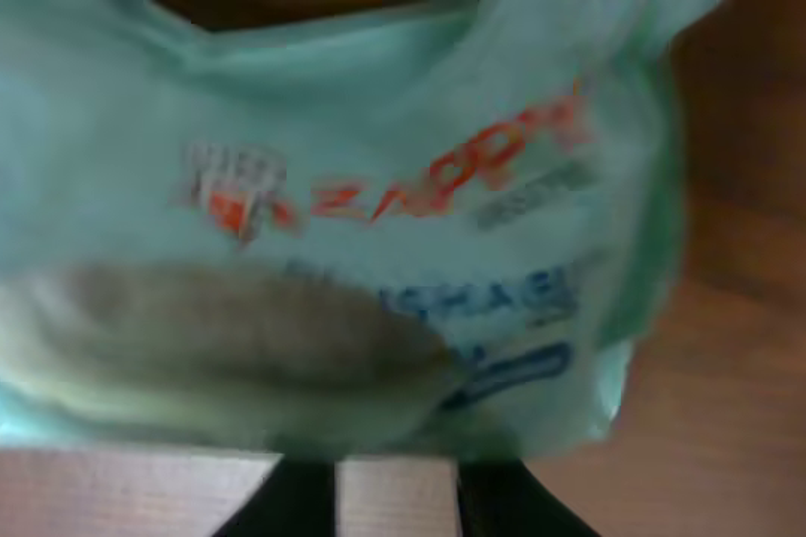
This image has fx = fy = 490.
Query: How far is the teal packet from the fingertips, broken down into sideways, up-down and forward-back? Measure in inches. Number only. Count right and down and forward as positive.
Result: (-0.5, -1.7, -0.1)
